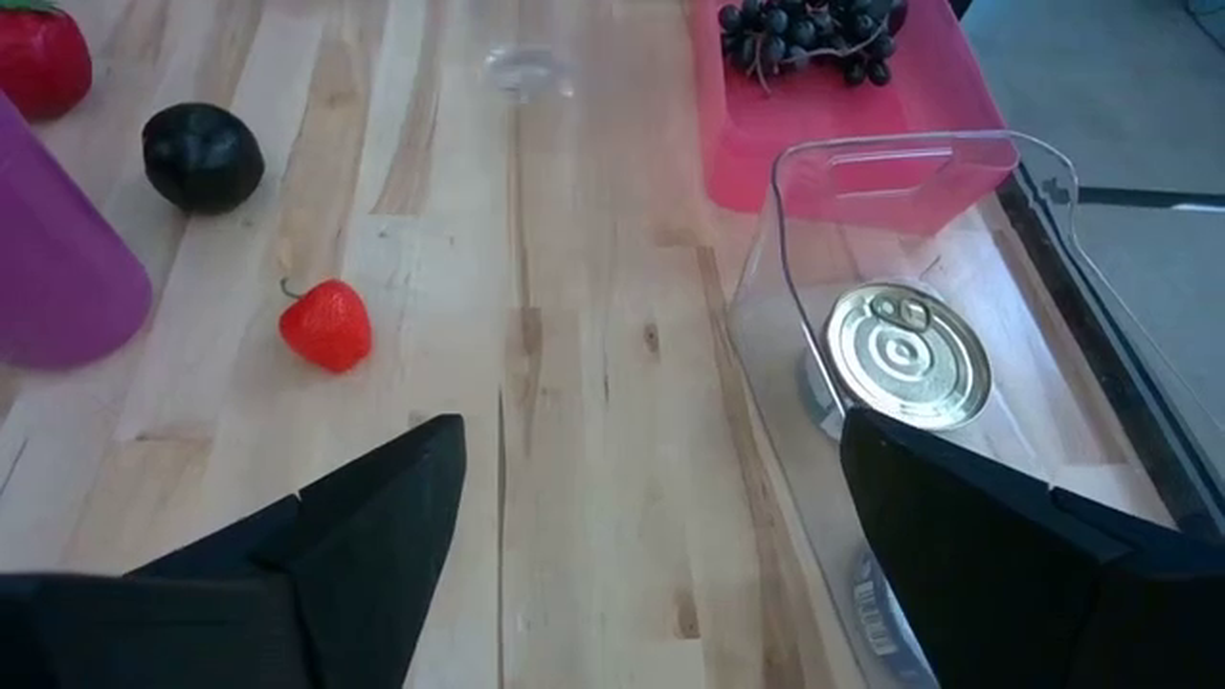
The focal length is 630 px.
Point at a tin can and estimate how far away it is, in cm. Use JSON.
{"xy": [904, 347], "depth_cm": 31.6}
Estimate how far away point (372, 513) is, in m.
0.073
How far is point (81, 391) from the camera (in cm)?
29.0
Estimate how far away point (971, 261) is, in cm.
41.6
